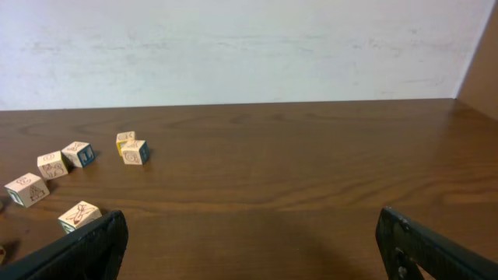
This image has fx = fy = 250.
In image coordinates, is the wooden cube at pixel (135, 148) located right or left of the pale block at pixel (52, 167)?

right

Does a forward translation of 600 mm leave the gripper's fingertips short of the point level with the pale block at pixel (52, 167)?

no

